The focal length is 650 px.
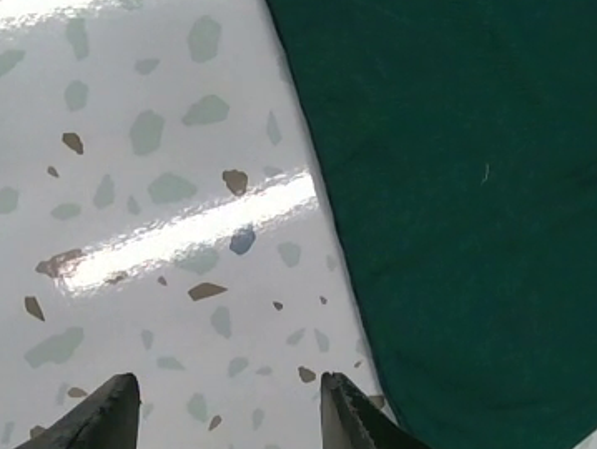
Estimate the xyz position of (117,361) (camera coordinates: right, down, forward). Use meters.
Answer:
(-0.081, 0.062, 0.284)

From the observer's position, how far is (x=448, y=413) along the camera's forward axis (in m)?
0.378

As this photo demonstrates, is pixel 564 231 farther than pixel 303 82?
Yes

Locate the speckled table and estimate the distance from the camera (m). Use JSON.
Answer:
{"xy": [57, 118], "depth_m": 0.252}

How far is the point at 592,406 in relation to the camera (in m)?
0.441

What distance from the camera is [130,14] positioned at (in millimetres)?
257

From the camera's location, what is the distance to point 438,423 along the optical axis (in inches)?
14.76

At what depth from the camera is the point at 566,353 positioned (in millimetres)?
417

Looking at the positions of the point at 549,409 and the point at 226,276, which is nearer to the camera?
the point at 226,276

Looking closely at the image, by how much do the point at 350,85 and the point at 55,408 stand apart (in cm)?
19.6

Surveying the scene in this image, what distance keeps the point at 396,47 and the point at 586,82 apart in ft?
0.421

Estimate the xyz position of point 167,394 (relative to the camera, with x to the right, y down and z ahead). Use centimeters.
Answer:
(-6.2, 8.0, 29.8)

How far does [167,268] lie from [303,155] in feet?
0.267

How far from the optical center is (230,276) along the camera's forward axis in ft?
0.985

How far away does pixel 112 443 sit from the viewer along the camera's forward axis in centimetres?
11.2

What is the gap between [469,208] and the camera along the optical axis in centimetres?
35.3

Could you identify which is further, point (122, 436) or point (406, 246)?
point (406, 246)

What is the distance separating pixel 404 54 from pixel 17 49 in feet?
0.562
